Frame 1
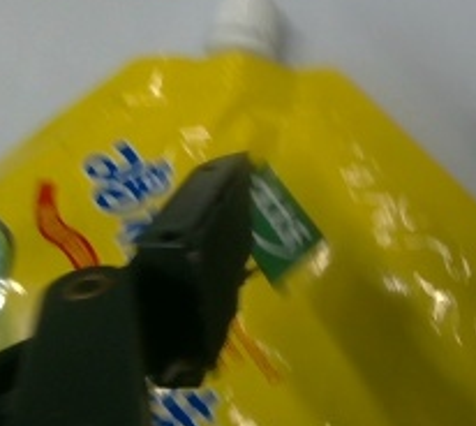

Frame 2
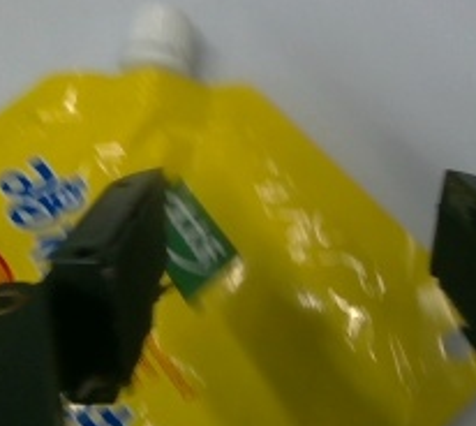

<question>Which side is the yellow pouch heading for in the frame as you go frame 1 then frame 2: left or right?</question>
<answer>left</answer>
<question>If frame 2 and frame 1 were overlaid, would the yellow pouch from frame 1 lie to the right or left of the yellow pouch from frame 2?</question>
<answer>right</answer>
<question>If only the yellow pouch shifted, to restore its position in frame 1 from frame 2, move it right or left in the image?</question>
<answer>right</answer>
